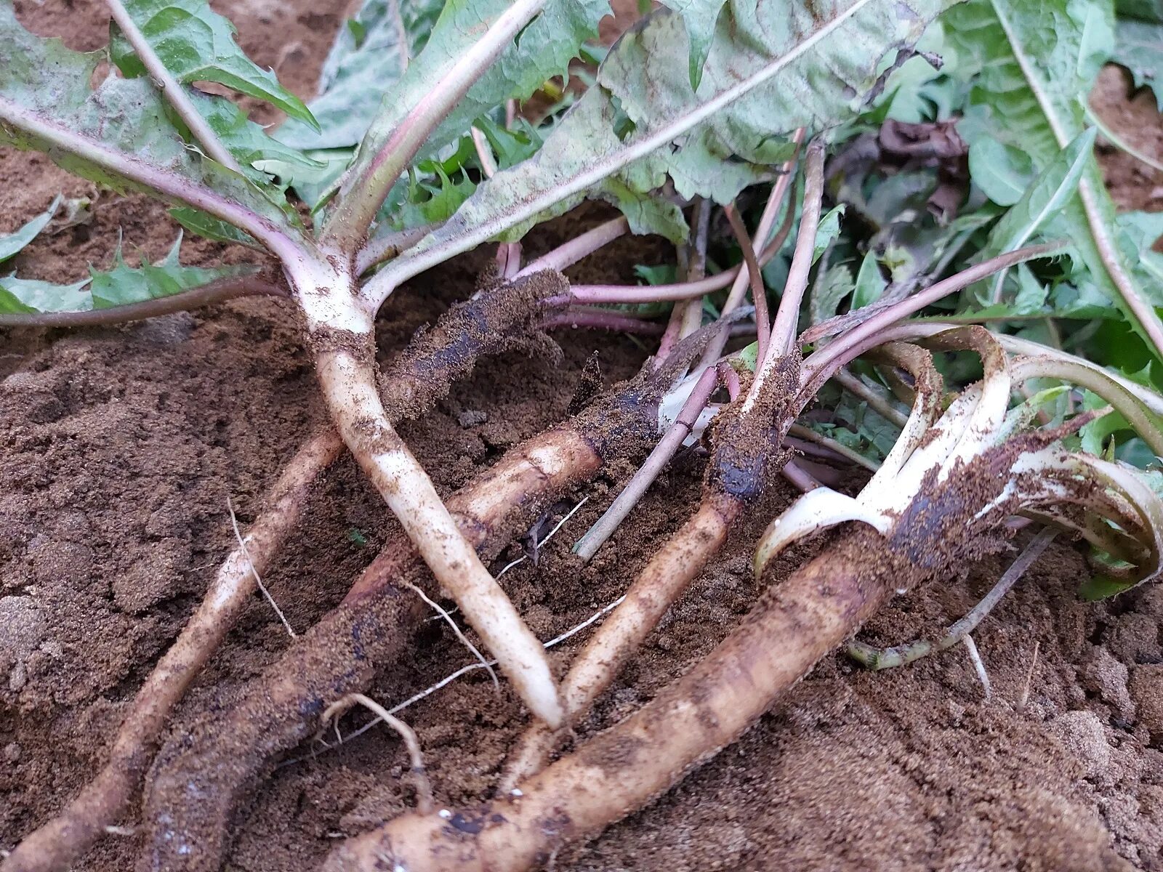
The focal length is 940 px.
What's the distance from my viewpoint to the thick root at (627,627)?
From the viewpoint of this photo, the thick root at (627,627) is 6.7 inches away.

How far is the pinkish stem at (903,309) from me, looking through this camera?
From the viewpoint of this photo, the pinkish stem at (903,309) is 7.9 inches away.

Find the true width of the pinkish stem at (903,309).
The real width of the pinkish stem at (903,309) is roughly 0.2 inches.

